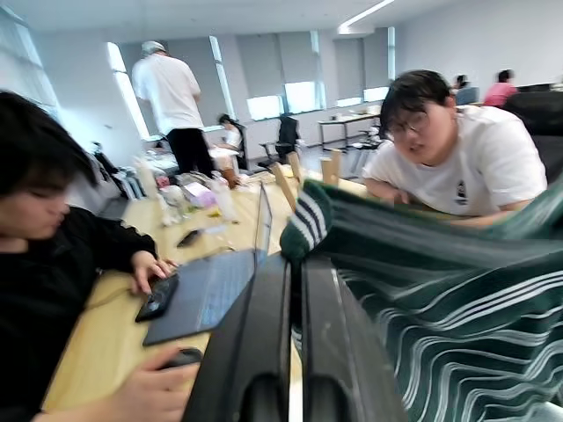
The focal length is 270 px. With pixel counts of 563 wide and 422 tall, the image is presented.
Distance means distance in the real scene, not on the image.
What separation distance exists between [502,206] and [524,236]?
739 mm

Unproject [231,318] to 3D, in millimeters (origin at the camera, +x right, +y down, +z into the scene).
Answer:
(-14, 22, 66)

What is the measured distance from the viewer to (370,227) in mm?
99

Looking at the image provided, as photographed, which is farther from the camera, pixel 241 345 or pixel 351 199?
pixel 351 199

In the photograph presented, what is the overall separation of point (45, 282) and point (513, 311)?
75.7 centimetres

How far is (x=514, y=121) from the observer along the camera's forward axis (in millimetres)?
691

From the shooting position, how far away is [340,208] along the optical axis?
0.318 ft

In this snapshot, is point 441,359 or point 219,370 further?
point 441,359

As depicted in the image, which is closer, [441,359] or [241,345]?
[241,345]

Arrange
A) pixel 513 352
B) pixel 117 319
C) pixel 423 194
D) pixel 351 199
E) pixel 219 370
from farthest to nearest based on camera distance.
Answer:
pixel 423 194 → pixel 117 319 → pixel 513 352 → pixel 351 199 → pixel 219 370

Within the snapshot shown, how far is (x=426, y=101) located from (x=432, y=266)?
751mm

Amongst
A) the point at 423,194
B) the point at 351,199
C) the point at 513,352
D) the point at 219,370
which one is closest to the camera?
the point at 219,370

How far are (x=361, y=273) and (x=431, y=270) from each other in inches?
1.17

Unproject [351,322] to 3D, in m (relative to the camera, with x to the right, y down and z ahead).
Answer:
(0.015, 0.023, 0.064)

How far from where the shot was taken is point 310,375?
0.054 meters

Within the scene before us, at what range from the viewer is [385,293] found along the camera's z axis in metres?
0.114

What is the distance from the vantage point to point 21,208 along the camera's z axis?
0.452 metres

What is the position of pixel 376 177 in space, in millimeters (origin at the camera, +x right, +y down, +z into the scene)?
(352, -202, 1052)

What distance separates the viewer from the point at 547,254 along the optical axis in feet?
0.393

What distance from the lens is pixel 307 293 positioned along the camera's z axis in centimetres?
7.1

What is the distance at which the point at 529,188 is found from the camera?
2.150ft

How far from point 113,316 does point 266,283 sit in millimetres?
719

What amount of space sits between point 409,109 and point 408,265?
0.744 metres
